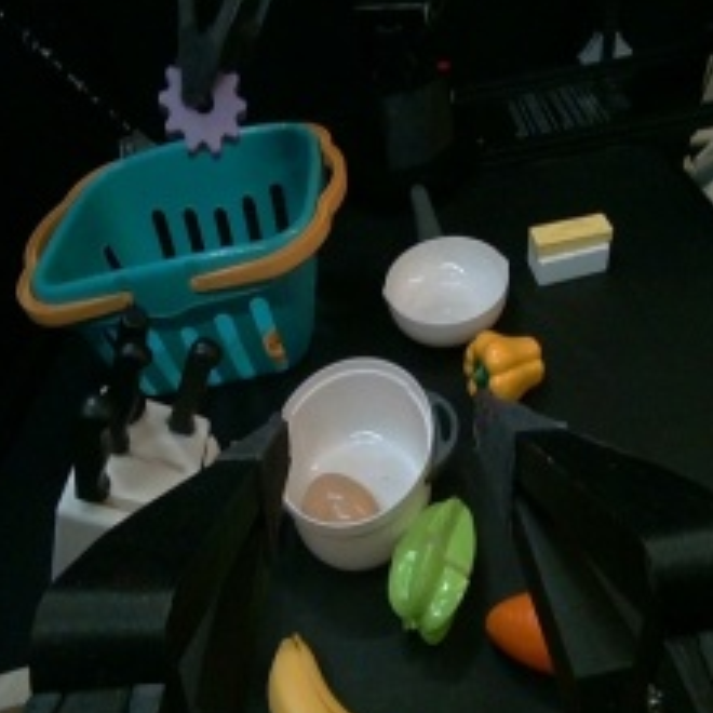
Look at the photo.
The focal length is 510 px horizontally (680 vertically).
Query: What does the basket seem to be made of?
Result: Plastic
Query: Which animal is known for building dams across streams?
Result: The beaver
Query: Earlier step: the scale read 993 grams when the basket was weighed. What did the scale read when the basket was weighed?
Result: 993 grams
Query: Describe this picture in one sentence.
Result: A black gripper hovers over a dark surface holding toy food, white toy cookware, a knife block and a teal basket with orange handles.
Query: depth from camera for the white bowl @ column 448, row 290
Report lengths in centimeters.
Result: About 51.1 centimetres from the camera.
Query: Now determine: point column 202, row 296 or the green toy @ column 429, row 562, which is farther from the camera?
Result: Point column 202, row 296 is further.
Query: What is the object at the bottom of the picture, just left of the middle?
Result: A yellow toy banana
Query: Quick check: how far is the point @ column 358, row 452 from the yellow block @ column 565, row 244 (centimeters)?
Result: The distance is about 25.7 centimetres.
